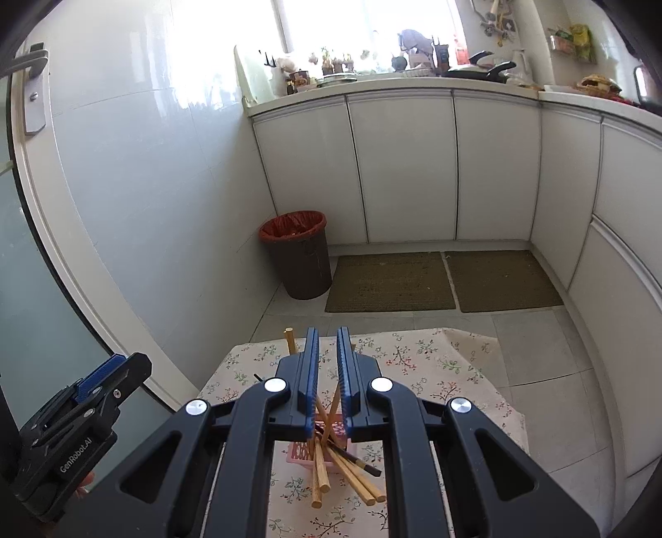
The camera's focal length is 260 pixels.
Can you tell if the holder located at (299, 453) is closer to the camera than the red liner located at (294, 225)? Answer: yes
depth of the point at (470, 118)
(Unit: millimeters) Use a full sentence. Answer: In this image, the depth of the point at (470, 118) is roughly 707 mm.
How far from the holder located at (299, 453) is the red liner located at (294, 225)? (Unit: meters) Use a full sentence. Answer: The 3D distance between the red liner located at (294, 225) and the holder located at (299, 453) comes to 0.920 m.
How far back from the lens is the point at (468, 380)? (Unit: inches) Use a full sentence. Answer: The estimated depth of the point at (468, 380) from the camera is 14.4 in.
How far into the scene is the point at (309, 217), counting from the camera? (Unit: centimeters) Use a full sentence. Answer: The point at (309, 217) has a depth from the camera of 104.2 cm.
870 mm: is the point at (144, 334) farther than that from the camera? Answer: no
